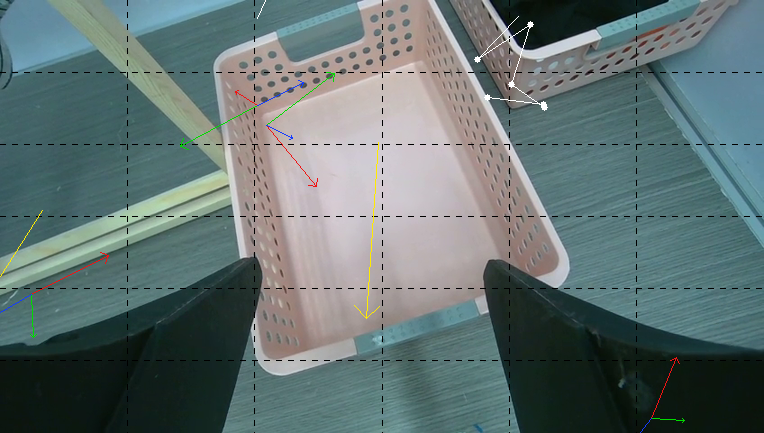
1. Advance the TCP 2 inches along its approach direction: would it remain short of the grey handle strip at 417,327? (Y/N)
N.
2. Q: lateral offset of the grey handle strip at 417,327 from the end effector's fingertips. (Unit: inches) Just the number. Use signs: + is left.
-1.1
